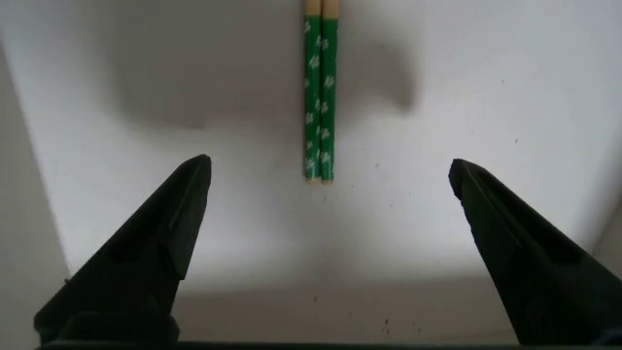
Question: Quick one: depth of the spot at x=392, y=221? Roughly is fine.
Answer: ~7 inches

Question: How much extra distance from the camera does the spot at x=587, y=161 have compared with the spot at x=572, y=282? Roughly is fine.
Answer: ~4 inches

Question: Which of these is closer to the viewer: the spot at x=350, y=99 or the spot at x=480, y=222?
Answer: the spot at x=480, y=222

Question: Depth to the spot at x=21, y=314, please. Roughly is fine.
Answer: ~5 inches

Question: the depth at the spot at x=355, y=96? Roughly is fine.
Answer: ~6 inches

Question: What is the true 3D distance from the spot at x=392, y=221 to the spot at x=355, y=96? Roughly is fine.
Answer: ~3 inches

